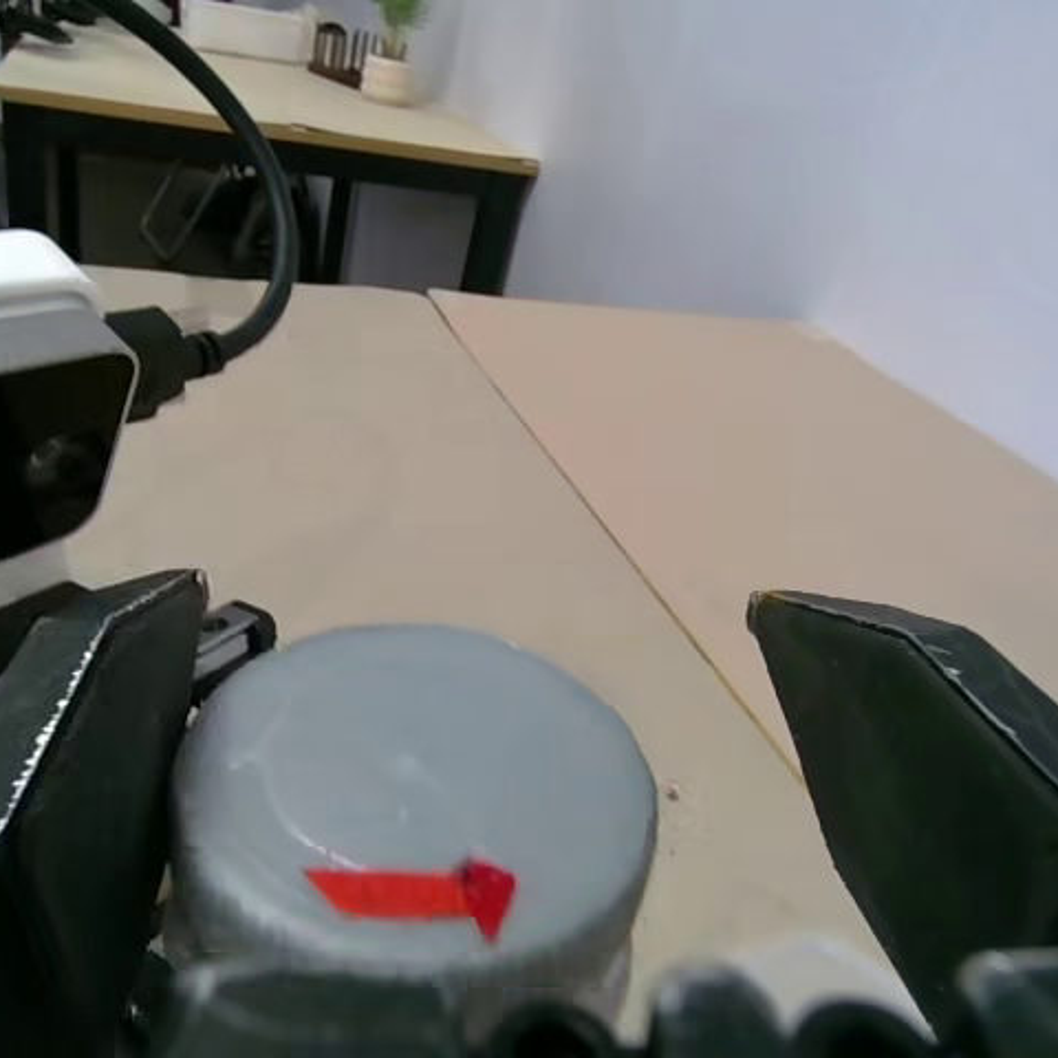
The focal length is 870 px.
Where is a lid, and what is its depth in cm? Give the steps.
Position in the image: (413, 821)
Opposite edges: (178, 771), (648, 868)
Size in the image = sqrt((648 - 178)^2 + (868 - 771)^2) = 480 px
True size: about 4.1 cm
Depth = focal length * true size / size in the image = 870 * 4.1 / 480 = 7.4 cm
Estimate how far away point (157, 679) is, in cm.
8.0
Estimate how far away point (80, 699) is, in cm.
6.6
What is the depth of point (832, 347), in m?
0.776
